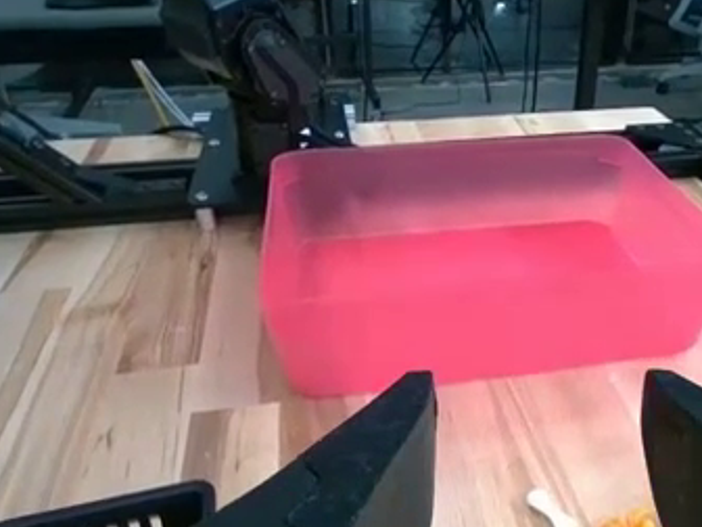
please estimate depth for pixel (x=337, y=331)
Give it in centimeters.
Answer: 34.3cm, roughly.
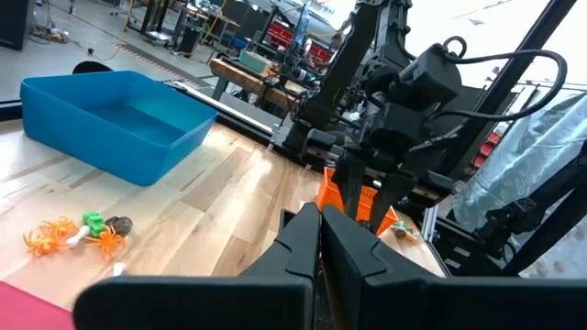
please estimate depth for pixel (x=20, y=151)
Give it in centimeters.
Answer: 33.8cm, roughly.
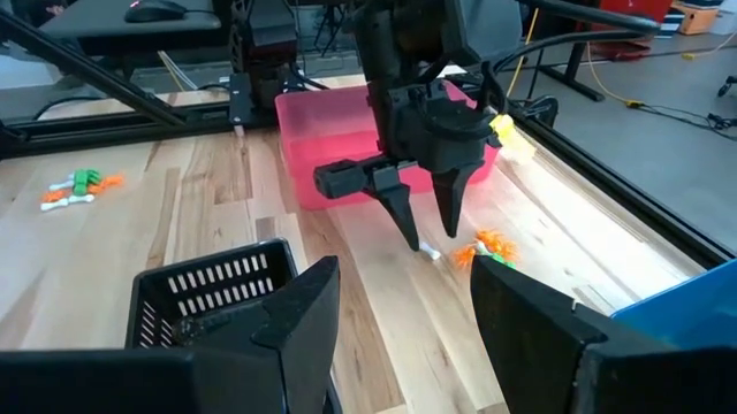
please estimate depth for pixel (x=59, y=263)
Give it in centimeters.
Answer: 35.2cm, roughly.
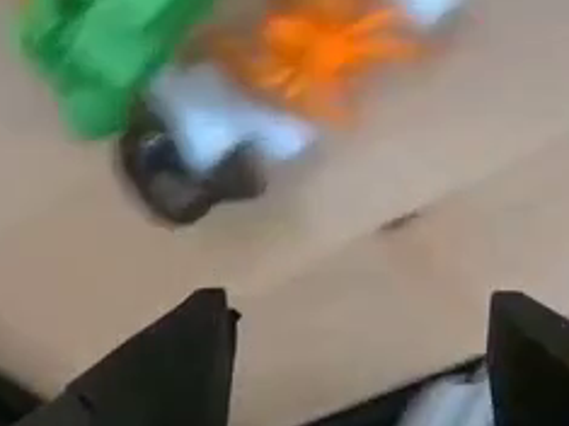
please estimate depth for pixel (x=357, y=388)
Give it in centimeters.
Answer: 19.3cm, roughly.
